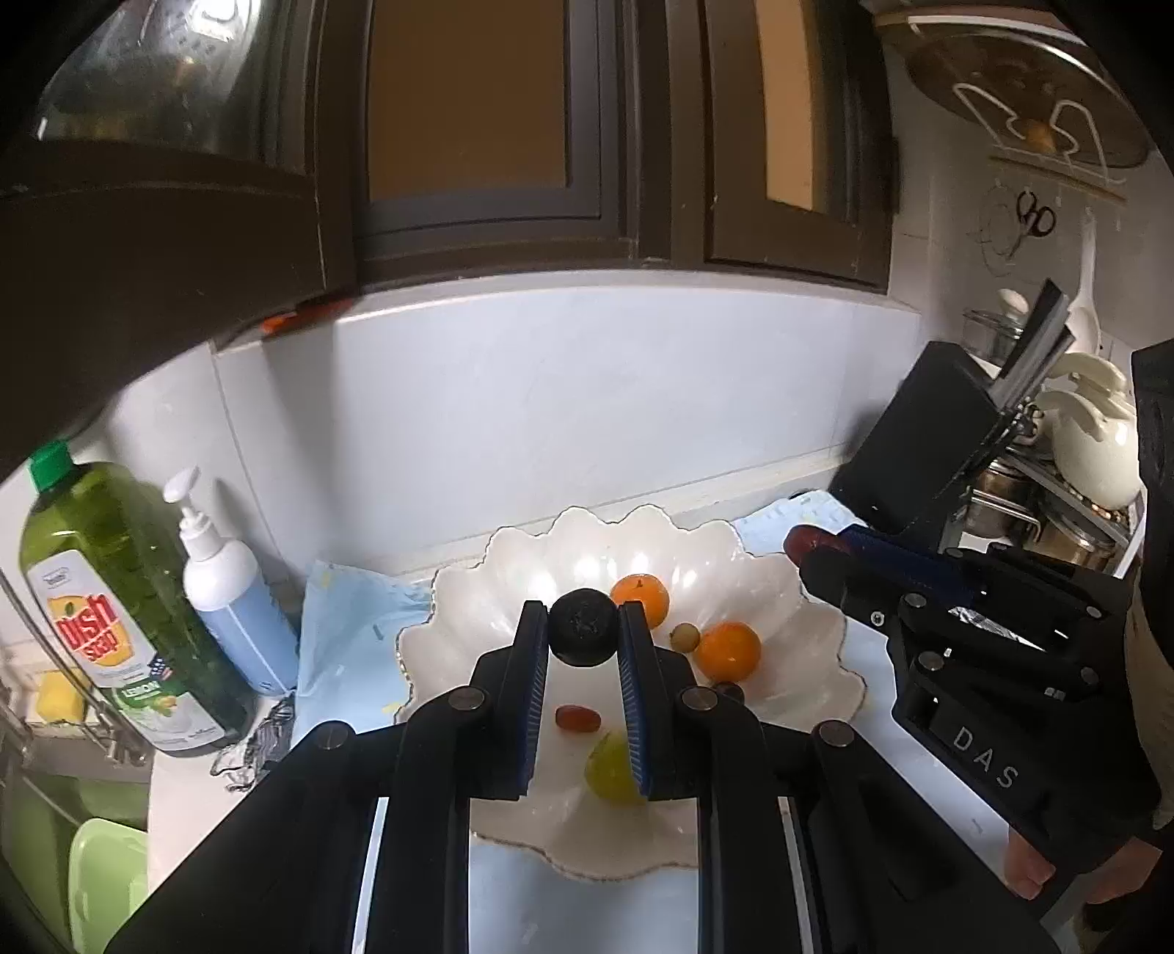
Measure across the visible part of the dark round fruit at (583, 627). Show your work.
True size ≈ 2.2 cm
Endpoints: (583, 588), (583, 666)
Apparent size = 666 - 588 = 78 px
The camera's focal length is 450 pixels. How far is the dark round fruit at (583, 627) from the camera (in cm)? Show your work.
Depth = focal length * true size / apparent size = 450 * 2.2 / 78 = 12.7 cm
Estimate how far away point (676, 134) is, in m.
0.304
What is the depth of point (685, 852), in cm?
16.0
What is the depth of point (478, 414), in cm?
30.8
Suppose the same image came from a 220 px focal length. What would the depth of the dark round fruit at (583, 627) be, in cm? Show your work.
Depth = focal length * true size / apparent size = 220 * 2.2 / 78 = 6.2 cm
